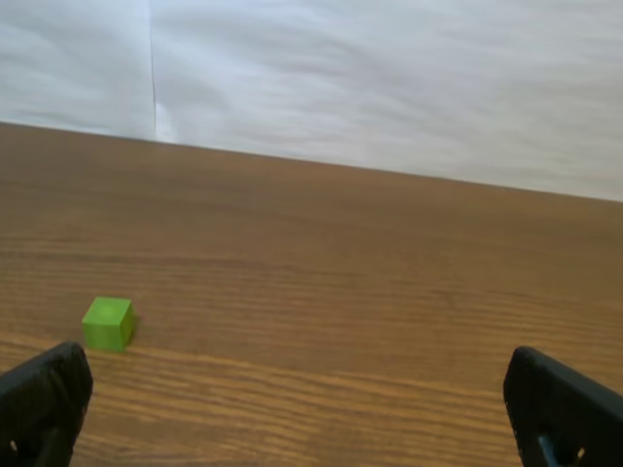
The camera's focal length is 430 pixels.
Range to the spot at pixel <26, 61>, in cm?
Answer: 57.7 centimetres
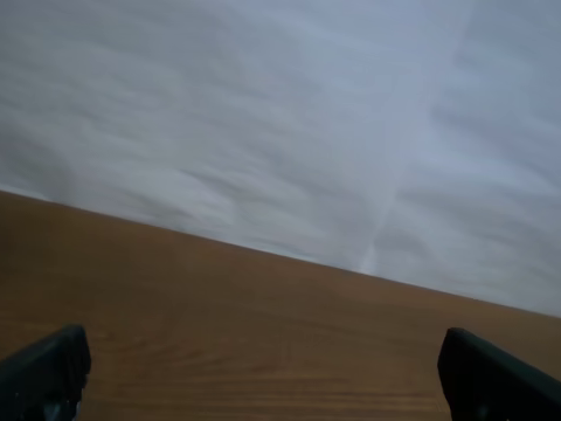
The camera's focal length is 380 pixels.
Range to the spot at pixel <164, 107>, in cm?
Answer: 58.0 centimetres
